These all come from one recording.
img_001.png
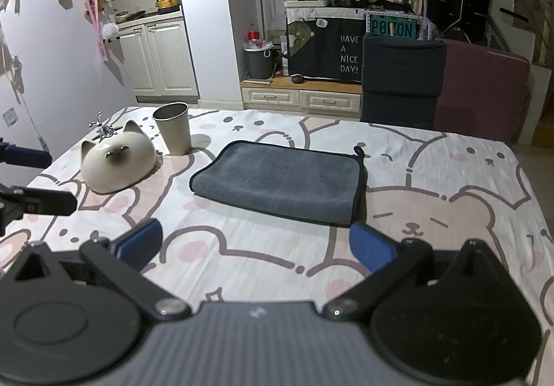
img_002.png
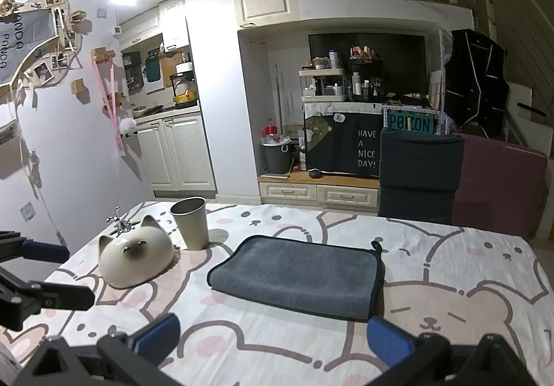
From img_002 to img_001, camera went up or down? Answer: Down.
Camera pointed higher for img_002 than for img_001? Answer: Yes.
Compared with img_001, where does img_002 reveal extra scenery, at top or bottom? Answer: Top.
